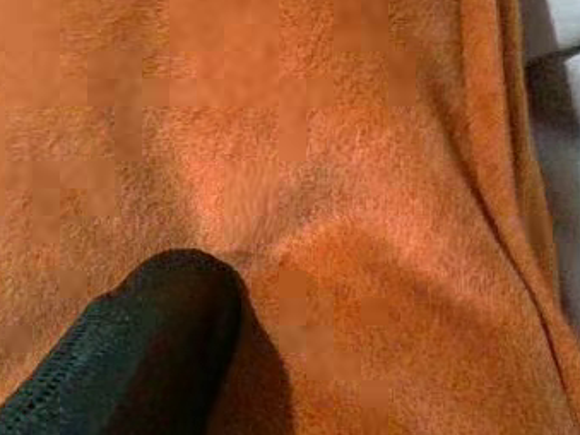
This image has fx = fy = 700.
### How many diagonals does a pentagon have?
A pentagon has five diagonals.

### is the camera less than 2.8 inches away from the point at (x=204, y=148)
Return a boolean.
false

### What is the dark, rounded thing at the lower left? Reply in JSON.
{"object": "gripper finger"}

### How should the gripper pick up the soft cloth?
Pinch a fold and lift gently.

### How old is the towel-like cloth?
I can't tell its age from the photo.

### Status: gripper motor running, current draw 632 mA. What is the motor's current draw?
632 mA

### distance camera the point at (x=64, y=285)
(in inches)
4.2

